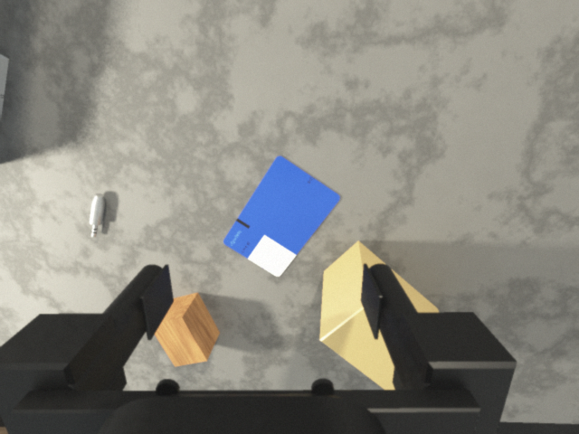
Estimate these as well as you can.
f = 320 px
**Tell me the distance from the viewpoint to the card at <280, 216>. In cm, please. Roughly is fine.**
24

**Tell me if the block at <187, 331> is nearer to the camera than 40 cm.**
yep

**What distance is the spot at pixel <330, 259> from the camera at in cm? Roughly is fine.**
25

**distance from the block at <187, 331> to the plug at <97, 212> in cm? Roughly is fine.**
12

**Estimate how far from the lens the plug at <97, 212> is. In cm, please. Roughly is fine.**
25

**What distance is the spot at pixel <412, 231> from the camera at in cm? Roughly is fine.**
23

